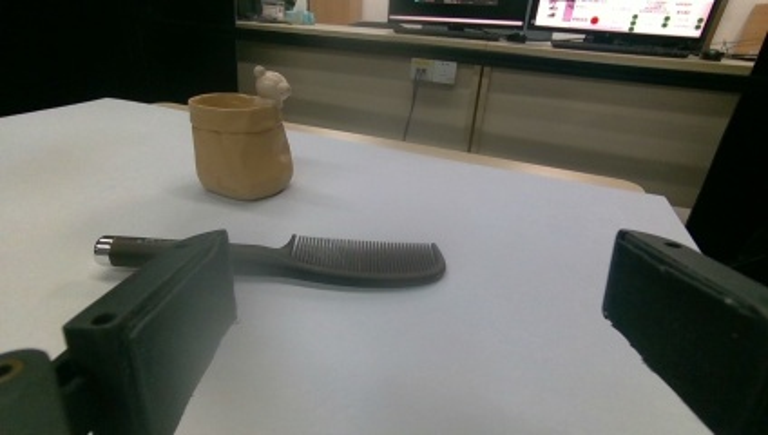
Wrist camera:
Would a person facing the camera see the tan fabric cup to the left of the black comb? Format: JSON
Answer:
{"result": "no"}
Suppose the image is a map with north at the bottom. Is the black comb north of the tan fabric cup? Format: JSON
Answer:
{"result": "yes"}
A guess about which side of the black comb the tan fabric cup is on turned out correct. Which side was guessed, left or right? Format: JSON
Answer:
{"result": "left"}
